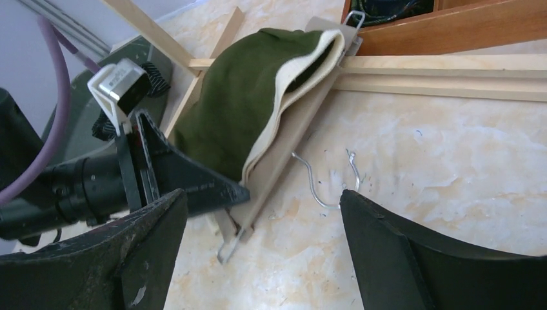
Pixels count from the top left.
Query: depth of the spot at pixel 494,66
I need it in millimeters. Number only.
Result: 202
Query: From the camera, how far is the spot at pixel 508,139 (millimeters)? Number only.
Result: 216
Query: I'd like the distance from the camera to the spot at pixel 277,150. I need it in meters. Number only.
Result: 0.281
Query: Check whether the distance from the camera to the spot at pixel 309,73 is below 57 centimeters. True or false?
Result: true
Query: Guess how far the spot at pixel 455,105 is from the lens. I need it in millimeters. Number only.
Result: 247
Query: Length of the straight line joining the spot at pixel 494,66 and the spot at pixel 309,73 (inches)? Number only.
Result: 5.7
